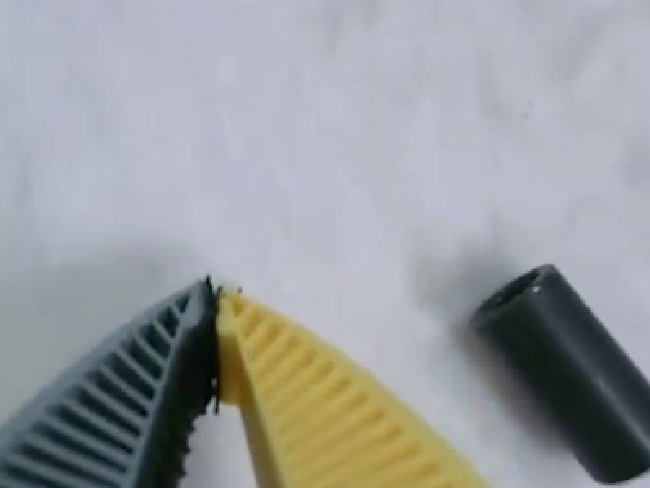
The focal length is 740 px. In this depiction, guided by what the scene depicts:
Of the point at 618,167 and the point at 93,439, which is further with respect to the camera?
the point at 618,167

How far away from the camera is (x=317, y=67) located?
0.467ft

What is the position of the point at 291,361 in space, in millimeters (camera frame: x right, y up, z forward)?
(-5, -17, 111)

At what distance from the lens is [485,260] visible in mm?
141

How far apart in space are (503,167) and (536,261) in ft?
0.06

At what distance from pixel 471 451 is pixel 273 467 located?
5.6 cm

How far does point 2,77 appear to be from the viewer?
5.61 inches

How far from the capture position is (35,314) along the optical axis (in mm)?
141

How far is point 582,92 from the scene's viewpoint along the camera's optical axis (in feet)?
0.47

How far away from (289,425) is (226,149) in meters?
0.06

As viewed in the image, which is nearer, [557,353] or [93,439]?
[93,439]

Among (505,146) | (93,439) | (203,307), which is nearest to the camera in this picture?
(93,439)

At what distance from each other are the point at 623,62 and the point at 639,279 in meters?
0.04

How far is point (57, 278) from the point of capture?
14.1 cm

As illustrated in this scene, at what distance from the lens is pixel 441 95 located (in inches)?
5.59

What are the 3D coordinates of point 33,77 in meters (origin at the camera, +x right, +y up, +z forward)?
(-0.058, 0.033, 0.142)

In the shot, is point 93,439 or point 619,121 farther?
point 619,121

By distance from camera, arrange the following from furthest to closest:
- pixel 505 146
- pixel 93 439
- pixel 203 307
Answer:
pixel 505 146, pixel 203 307, pixel 93 439

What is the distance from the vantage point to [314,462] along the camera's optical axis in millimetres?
93

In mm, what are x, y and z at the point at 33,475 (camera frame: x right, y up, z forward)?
(-34, -27, 86)

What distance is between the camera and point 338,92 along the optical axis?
0.14 meters

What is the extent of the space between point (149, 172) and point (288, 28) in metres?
0.04

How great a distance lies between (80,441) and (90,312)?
5.3 centimetres
